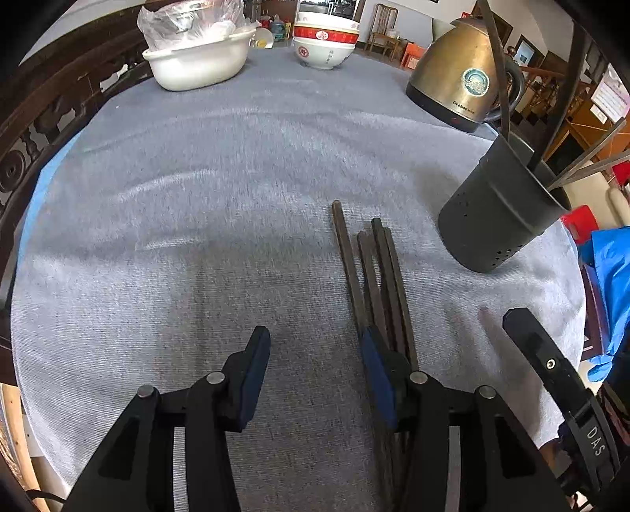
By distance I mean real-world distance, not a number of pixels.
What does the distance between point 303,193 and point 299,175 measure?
0.021m

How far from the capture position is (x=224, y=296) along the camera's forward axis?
13.3cm

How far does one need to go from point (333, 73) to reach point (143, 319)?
447 millimetres

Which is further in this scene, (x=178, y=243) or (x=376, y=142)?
(x=376, y=142)

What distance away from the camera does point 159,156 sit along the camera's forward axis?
17.6cm

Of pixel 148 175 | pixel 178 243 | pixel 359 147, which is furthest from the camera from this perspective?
pixel 359 147

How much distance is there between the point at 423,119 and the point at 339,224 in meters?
0.273

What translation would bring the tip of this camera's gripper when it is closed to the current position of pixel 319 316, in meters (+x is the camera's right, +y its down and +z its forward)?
(0.003, -0.009, 0.007)

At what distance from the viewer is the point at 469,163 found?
0.827ft

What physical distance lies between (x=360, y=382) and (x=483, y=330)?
10.9 centimetres

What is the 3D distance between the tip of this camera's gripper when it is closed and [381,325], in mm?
40

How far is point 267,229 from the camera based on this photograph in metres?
0.157

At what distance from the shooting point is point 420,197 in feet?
0.647

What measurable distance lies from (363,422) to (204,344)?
0.099 meters

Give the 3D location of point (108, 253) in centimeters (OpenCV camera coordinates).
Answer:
(-15.1, -1.3, 12.9)

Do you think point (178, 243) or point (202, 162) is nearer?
point (178, 243)

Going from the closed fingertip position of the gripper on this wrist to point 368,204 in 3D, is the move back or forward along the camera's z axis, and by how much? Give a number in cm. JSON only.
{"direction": "forward", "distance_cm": 5.1}

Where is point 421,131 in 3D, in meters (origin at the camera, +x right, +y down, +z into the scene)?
(0.144, -0.187, 0.262)

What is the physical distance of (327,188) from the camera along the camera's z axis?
182mm

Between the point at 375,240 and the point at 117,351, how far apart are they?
18.5cm

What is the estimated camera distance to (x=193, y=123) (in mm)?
204

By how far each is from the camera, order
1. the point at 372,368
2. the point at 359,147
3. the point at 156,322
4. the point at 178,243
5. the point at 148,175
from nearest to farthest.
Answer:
the point at 372,368 → the point at 156,322 → the point at 178,243 → the point at 148,175 → the point at 359,147

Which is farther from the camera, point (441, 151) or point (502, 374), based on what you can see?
point (441, 151)

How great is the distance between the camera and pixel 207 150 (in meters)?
0.186

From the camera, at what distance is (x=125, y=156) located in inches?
6.81

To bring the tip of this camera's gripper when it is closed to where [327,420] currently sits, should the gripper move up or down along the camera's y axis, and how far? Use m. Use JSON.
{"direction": "down", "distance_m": 0.046}

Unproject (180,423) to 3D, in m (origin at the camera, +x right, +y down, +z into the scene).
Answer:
(-0.047, 0.053, 0.062)
